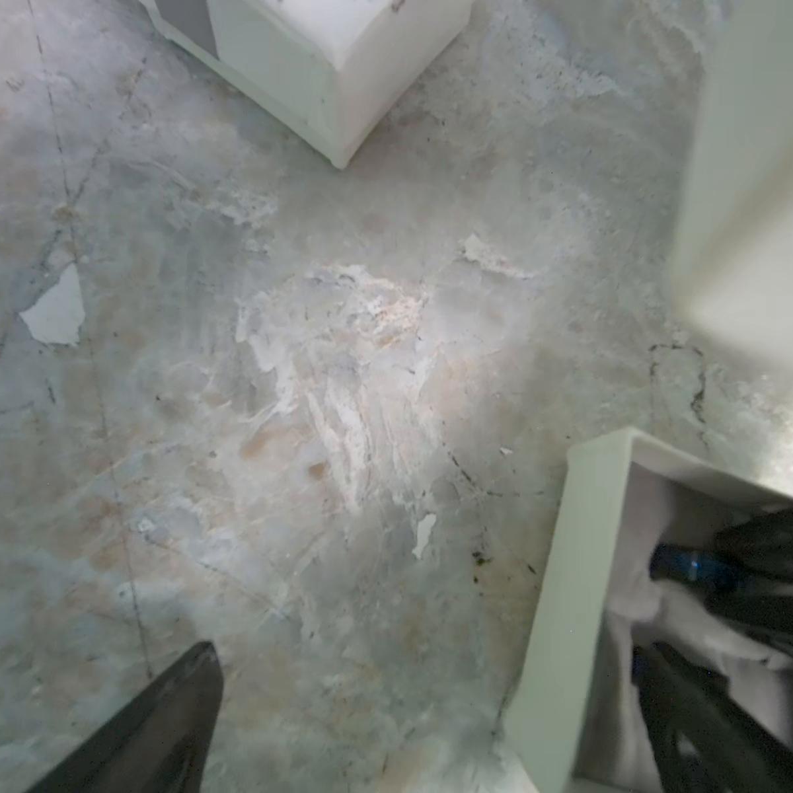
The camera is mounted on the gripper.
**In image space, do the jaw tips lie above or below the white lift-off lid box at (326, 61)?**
below

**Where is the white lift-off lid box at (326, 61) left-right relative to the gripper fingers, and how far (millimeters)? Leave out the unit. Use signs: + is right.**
-25

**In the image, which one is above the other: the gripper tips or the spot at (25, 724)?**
the gripper tips

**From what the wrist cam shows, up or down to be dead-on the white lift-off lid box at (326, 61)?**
up

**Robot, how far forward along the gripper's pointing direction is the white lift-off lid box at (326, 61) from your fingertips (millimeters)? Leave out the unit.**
67

